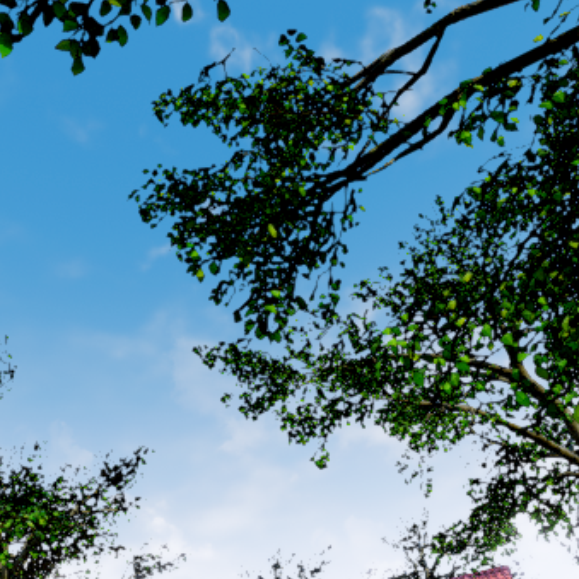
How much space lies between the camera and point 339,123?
6.45 meters

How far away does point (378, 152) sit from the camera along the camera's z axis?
7496mm

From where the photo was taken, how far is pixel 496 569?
126ft

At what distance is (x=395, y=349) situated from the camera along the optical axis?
7.56 meters

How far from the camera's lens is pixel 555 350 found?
8729 millimetres

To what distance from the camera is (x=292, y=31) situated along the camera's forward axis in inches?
193

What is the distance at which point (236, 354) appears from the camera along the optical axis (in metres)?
42.0

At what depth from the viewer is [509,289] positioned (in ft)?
28.4

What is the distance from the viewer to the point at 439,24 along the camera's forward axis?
14081 mm

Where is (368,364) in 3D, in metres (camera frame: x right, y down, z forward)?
(3.66, 3.59, 25.73)
